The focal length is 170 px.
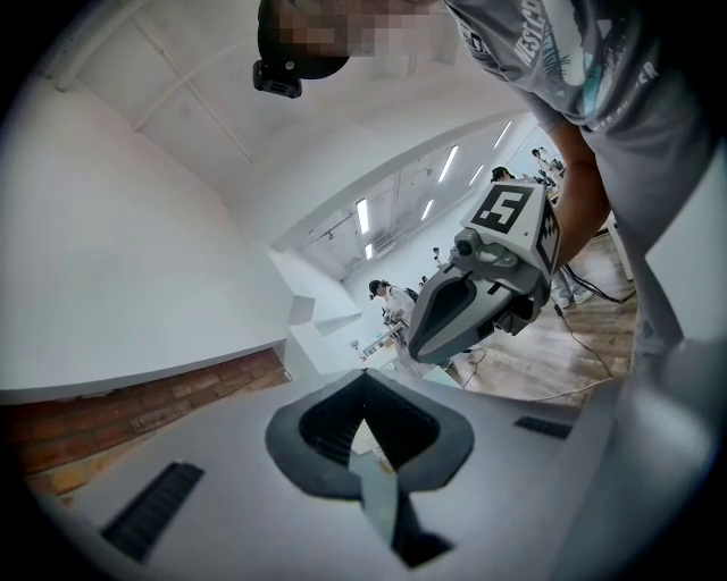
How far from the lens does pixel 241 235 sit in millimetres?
1298

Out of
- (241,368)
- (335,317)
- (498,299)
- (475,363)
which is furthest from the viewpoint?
(335,317)

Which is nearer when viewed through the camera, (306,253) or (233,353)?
(233,353)

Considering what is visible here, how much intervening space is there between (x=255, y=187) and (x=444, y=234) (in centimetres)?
563.7

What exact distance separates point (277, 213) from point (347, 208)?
2.034 metres

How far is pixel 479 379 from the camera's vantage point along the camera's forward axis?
1.475 meters

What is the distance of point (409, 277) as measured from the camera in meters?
5.448

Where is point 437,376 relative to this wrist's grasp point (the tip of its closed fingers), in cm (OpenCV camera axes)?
(37.1, 40.0, 68.5)

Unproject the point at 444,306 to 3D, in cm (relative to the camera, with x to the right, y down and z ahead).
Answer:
(8.6, 1.9, 17.5)

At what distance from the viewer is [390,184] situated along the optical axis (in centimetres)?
317.6

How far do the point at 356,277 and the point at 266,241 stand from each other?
4.359 meters

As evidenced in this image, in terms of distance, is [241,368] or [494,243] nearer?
[494,243]

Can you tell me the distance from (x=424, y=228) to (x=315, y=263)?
3.875 metres

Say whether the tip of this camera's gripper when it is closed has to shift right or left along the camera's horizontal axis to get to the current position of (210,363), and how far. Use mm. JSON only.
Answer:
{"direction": "left", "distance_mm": 616}

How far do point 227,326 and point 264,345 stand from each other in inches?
9.56

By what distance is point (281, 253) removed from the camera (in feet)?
4.664

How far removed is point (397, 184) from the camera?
3.277 m

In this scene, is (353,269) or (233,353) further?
(353,269)

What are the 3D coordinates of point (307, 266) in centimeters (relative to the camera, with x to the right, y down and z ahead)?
(-114.5, -45.8, 331.4)

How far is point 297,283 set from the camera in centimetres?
127.6

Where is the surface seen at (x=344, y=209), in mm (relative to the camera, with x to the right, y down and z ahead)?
(-376, -1512, 3065)

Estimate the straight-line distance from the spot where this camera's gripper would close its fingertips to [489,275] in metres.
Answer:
0.130

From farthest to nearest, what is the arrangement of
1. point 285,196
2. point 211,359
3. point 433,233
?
1. point 433,233
2. point 285,196
3. point 211,359

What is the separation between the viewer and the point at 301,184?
4.288ft

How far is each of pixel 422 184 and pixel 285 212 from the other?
12.273ft

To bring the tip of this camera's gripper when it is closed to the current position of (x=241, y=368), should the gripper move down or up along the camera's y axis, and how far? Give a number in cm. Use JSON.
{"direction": "down", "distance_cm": 35.1}

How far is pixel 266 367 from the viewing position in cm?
88.5
